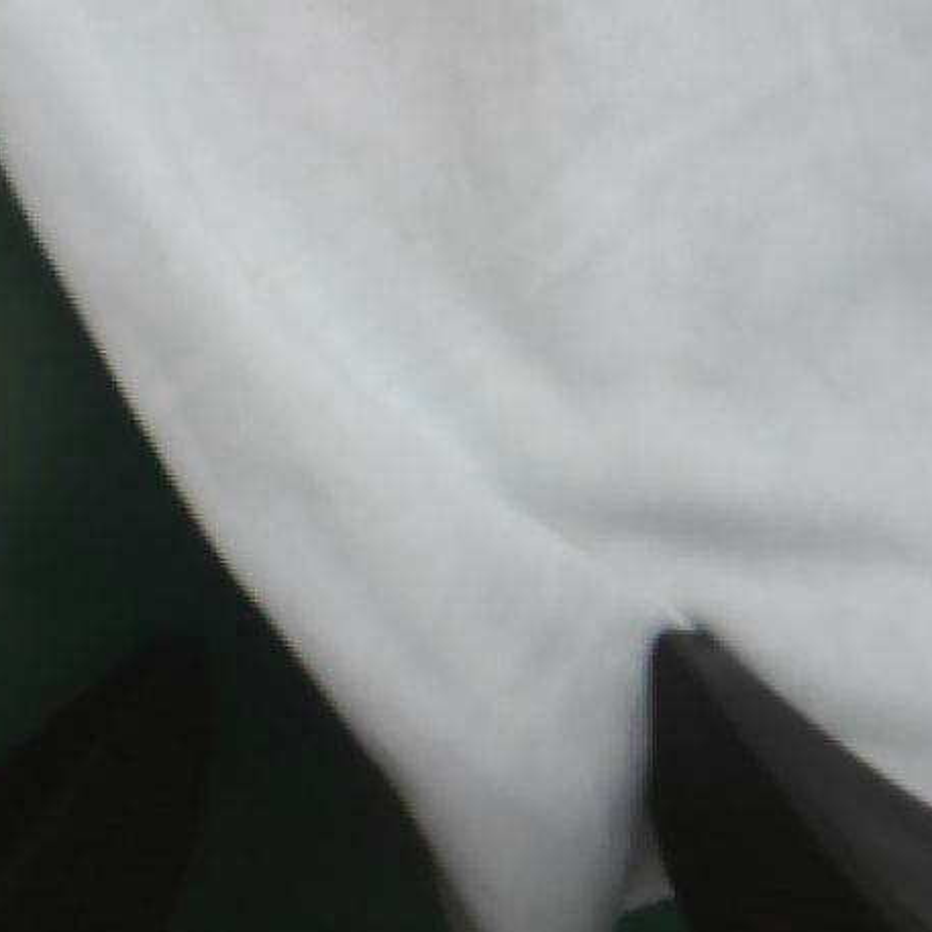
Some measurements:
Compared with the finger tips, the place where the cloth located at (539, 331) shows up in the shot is higher.
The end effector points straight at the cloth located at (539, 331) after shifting 1.1 cm right and 4.4 cm up.
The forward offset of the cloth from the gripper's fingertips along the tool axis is 0.7 cm.
